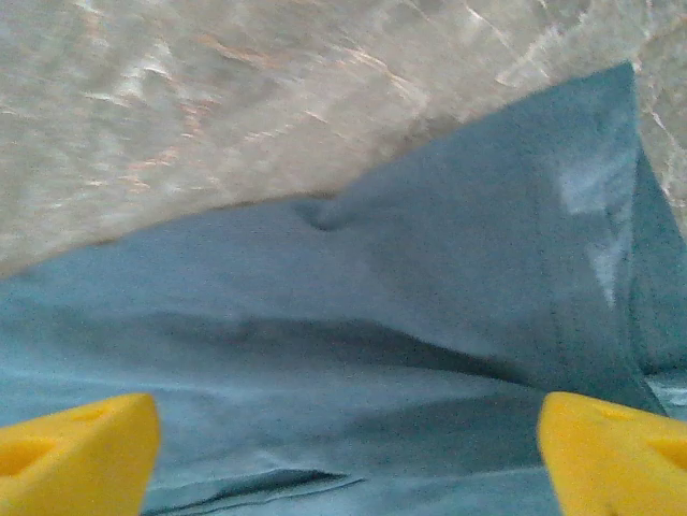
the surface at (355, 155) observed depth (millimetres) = 136
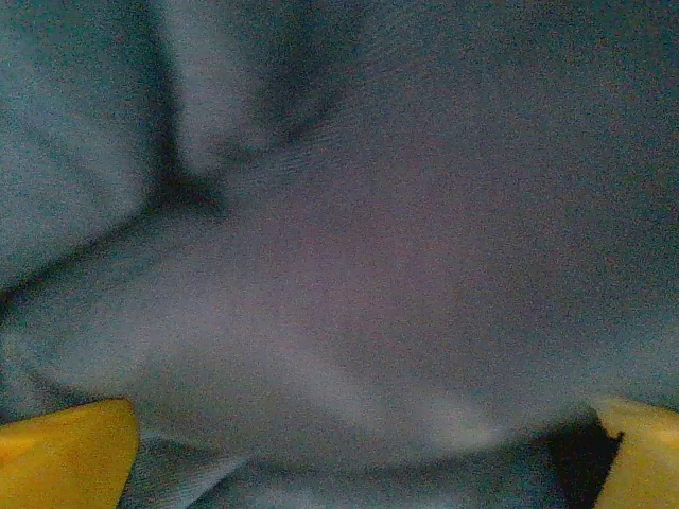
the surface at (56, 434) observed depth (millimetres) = 74
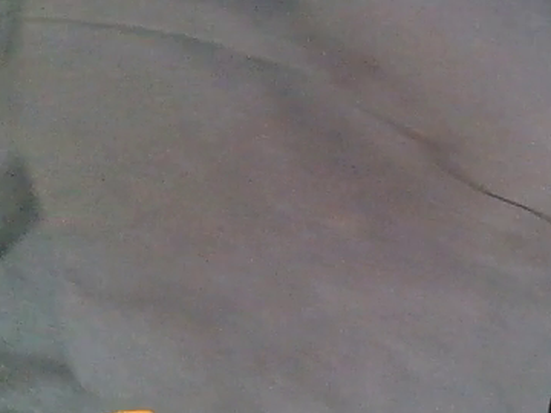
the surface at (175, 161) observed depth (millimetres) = 138
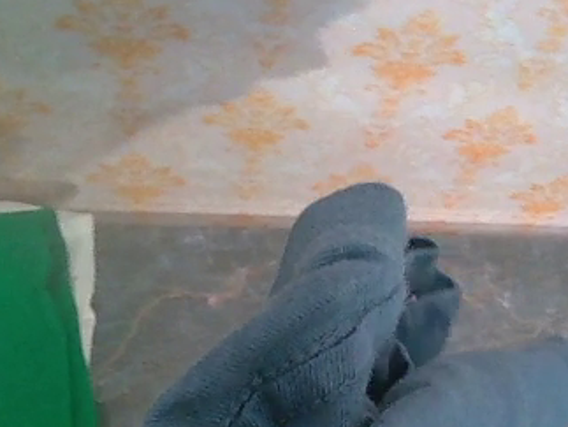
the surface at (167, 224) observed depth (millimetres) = 473
